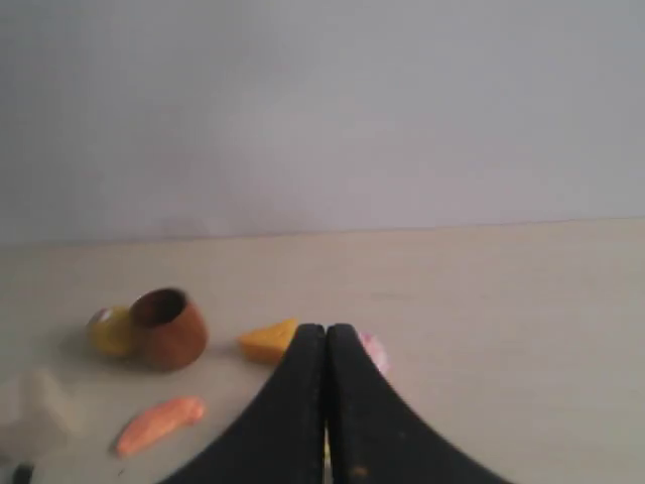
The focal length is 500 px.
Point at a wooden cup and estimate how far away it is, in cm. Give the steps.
Pixel: (171, 335)
Endpoints: (156, 291), (182, 367)
Size in pixels = √((182 - 156)² + (367 - 291)²) = 80 px
Actual size ≈ 9.0 cm
Distance = focal length · actual size / size in pixels = 500 · 9.0 / 80 = 56.2 cm
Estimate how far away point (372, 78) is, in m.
0.58
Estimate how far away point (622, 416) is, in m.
0.44
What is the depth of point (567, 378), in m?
0.48
